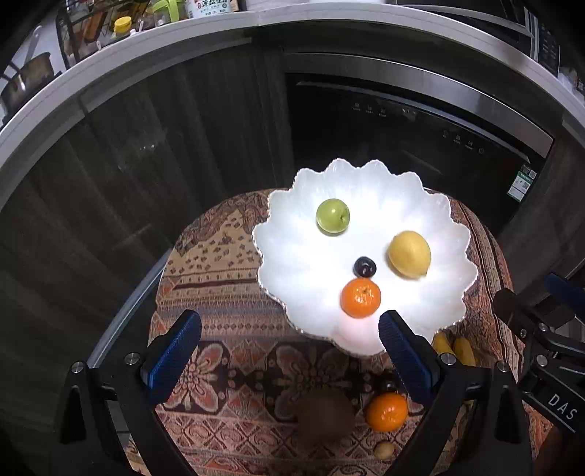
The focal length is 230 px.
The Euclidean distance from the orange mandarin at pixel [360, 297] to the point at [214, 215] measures 0.281 metres.
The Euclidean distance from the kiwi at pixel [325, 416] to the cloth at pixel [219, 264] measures 0.245 metres.
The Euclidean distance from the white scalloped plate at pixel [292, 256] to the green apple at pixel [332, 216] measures 0.075 metres.
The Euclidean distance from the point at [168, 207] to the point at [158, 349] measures 0.363 metres.
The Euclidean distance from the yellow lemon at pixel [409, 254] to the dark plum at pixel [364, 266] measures 0.058 metres.
